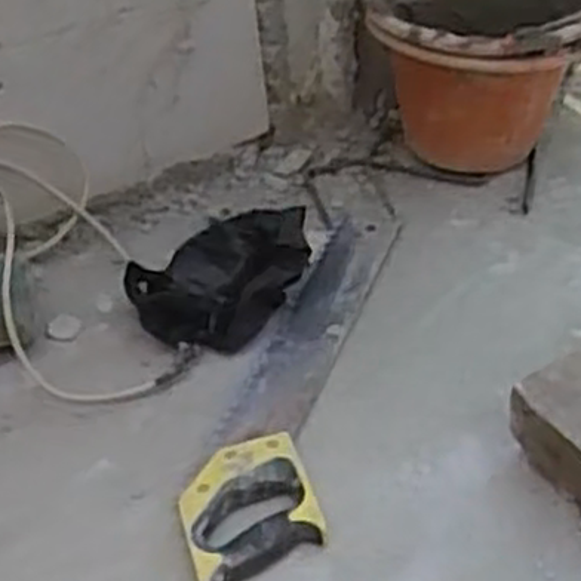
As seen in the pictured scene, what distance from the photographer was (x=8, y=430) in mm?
1061

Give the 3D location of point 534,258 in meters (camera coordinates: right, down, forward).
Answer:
(0.260, -0.034, 1.157)

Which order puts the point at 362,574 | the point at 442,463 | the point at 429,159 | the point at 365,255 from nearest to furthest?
1. the point at 362,574
2. the point at 442,463
3. the point at 365,255
4. the point at 429,159

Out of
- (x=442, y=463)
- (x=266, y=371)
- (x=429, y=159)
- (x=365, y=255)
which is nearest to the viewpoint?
(x=442, y=463)

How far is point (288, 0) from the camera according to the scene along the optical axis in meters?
1.260

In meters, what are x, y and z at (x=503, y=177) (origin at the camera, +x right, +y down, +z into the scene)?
(0.248, -0.132, 1.270)

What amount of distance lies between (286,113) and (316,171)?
0.094 metres

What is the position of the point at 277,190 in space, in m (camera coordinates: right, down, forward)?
(-0.015, -0.118, 1.300)

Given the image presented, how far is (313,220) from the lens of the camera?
1.214 meters

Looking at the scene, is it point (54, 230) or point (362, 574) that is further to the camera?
point (54, 230)

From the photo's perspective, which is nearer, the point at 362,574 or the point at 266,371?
the point at 362,574

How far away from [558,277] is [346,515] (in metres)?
0.382

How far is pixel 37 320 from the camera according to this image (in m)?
1.110

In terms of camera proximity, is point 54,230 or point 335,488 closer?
point 335,488

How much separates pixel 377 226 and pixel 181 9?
0.319 meters

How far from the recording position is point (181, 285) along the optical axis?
1127 mm

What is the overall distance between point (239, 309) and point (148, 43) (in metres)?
0.338

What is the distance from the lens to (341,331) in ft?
3.538

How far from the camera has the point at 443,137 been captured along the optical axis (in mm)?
1269

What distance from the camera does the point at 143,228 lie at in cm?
127.2

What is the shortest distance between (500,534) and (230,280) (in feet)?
1.315

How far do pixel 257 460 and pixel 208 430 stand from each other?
0.085 meters

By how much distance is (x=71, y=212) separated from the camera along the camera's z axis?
122.1 centimetres
